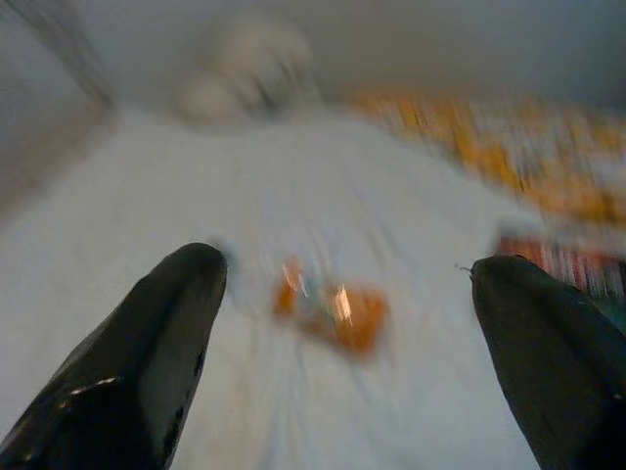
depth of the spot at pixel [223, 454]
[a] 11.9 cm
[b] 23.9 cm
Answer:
[b] 23.9 cm
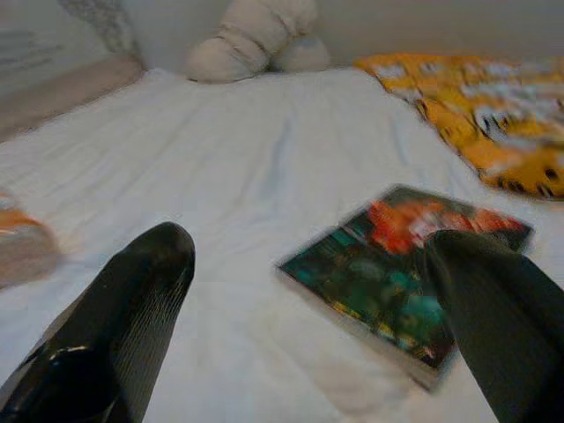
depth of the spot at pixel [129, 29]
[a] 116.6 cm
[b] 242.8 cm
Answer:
[a] 116.6 cm
